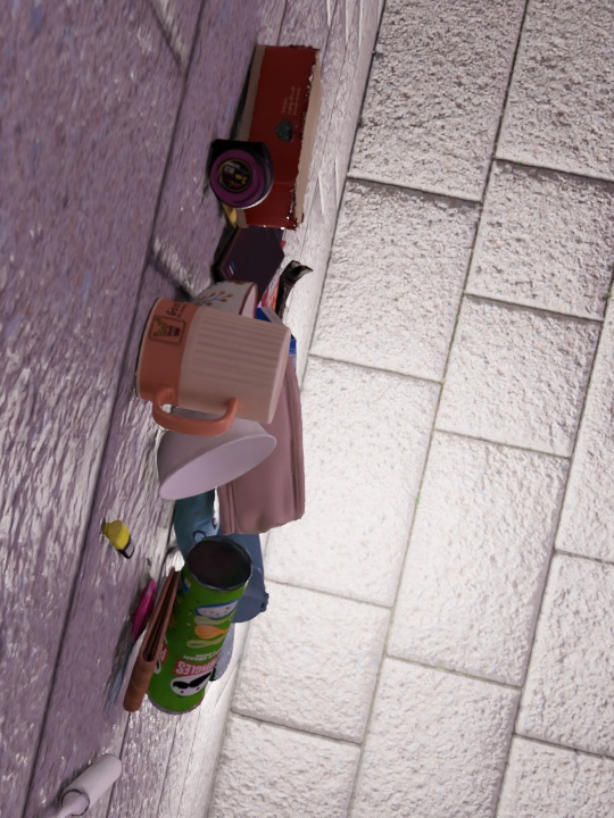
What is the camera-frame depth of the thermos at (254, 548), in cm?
123.3
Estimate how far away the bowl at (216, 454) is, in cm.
96.0
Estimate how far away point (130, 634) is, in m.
1.00
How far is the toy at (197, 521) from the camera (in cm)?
115.8
